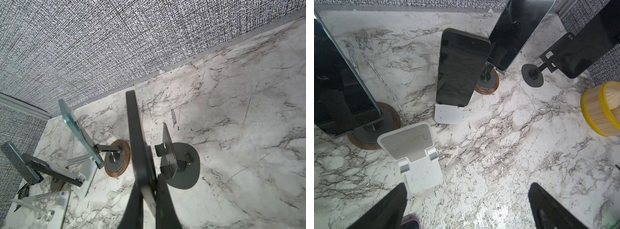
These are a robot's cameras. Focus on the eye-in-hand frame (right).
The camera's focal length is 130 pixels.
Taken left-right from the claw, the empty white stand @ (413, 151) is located 0.085 metres left.
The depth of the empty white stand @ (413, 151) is 0.206 metres.
